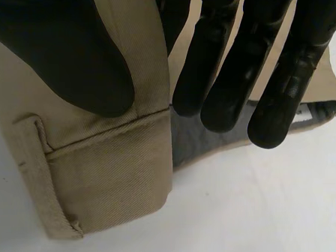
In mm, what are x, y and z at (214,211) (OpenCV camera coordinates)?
(33, 59, 203)

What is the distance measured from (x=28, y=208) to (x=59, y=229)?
0.062 feet

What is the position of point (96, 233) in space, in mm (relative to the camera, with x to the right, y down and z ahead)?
(-39, 58, 158)

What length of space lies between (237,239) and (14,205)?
14.6cm

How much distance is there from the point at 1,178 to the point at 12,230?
0.03 metres

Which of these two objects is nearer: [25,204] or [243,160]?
[25,204]

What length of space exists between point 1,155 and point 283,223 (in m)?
0.21

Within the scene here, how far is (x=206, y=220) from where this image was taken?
0.647 ft

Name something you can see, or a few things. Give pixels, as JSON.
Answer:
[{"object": "waistband", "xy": [112, 157]}]

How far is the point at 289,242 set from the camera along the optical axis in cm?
23.3

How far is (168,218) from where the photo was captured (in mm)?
183

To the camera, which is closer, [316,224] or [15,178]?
[15,178]

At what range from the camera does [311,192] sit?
0.870 ft

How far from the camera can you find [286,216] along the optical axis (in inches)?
9.43

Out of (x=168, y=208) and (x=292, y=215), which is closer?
(x=168, y=208)

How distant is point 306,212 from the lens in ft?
0.83

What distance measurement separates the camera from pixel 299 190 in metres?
0.26

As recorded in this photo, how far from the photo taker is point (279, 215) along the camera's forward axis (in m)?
0.23
